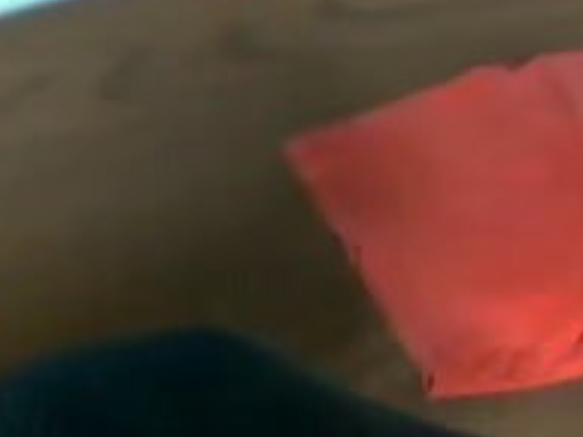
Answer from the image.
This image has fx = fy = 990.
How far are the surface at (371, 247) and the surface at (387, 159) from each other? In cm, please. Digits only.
6.2
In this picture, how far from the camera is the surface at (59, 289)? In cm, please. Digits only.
63.5
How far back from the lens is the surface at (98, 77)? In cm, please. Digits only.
70.2
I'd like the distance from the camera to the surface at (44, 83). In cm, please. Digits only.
70.1
